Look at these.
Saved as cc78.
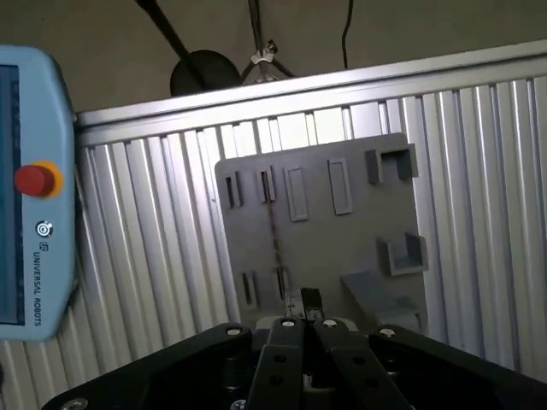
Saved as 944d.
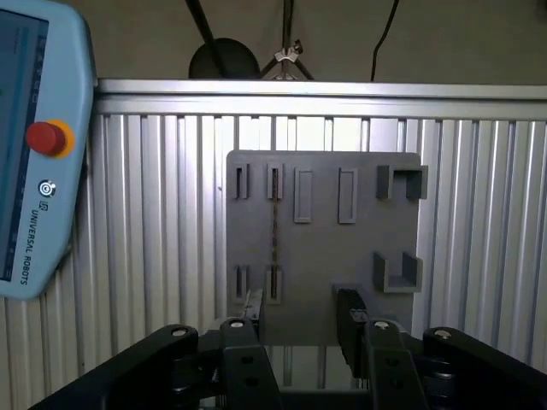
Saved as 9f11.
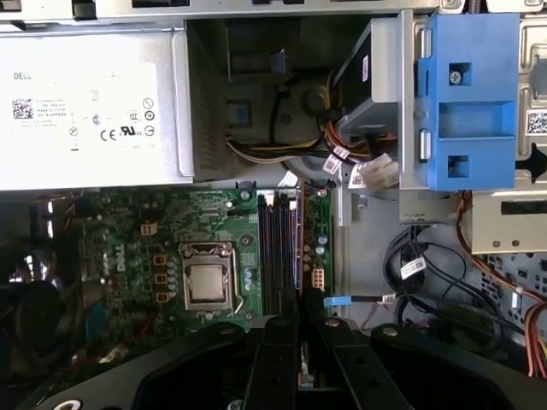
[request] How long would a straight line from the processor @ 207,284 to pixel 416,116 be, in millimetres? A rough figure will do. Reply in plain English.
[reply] The 3D distance between the processor @ 207,284 and pixel 416,116 comes to 237mm.
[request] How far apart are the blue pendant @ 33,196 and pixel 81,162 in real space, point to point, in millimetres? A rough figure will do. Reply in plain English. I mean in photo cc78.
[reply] The blue pendant @ 33,196 and pixel 81,162 are 59mm apart.
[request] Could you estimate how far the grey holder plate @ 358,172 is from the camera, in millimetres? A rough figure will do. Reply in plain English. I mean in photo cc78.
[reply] Looking through the camera, the grey holder plate @ 358,172 is about 357mm away.
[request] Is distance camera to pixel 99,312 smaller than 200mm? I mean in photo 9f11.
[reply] no
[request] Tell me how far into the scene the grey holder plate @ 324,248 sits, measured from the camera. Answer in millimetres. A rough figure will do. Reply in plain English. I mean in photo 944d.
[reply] Seen from the camera, the grey holder plate @ 324,248 lies at a depth of 365mm.
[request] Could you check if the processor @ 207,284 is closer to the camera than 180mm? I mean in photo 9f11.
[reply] no
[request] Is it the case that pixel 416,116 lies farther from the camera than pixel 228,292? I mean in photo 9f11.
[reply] no
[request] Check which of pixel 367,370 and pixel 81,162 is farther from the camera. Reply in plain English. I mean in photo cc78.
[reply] As for pixel 367,370 and pixel 81,162, the farther away is pixel 81,162.
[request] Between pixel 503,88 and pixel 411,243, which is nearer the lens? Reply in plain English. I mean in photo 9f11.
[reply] Of pixel 411,243 and pixel 503,88, nearest the camera position is pixel 503,88.
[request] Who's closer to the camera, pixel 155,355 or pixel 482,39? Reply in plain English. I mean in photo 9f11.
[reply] For pixel 155,355 versus pixel 482,39, closer to the camera is pixel 155,355.
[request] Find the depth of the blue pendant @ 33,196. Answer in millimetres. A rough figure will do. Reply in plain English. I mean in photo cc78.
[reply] From the lens, the blue pendant @ 33,196 is about 329mm away.
